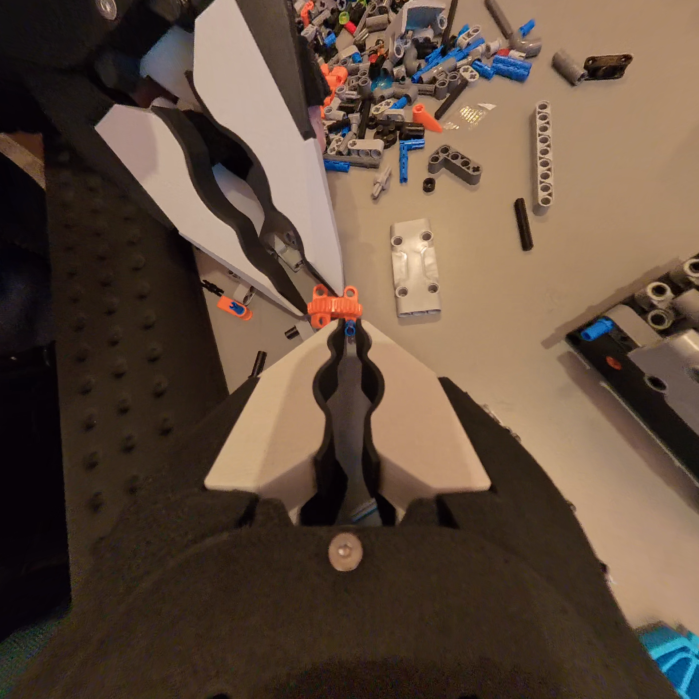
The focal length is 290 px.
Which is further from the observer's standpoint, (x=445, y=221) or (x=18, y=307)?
(x=18, y=307)

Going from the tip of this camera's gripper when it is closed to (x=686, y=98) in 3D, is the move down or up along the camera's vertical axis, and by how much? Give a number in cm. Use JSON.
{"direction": "up", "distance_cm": 12.3}

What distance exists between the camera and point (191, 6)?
8.9 cm

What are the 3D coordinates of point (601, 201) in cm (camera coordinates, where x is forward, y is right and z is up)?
(15.7, 13.6, 7.9)

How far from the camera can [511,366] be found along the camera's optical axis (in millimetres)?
147

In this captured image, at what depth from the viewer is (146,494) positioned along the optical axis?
0.06 m

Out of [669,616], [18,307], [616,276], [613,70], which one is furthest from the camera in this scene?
[18,307]

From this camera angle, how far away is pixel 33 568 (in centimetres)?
19.1

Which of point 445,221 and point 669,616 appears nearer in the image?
point 669,616

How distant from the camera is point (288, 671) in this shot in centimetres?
3.8

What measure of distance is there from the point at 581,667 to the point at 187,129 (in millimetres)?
174

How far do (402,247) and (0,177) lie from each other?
29.9 centimetres

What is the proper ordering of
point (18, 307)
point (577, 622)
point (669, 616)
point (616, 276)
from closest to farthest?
point (577, 622) < point (669, 616) < point (616, 276) < point (18, 307)

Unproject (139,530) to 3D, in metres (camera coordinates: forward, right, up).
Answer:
(0.056, -0.040, -0.034)

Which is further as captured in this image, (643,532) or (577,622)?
(643,532)

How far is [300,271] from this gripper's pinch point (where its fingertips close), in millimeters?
57

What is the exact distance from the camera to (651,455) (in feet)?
0.41

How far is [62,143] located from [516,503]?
37.4 centimetres

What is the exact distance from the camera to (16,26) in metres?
0.09

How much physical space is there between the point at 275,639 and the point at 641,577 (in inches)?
6.17

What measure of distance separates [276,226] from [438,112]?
0.420 feet

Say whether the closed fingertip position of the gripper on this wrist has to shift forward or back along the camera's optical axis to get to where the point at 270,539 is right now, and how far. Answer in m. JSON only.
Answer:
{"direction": "back", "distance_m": 0.102}

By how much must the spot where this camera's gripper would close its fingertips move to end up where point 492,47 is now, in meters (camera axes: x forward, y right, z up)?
(0.038, 0.092, 0.181)

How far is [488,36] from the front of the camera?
0.20 metres

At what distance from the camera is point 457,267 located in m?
0.17

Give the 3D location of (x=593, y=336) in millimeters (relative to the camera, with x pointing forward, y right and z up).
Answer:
(115, 95, 5)

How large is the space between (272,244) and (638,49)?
0.25 m
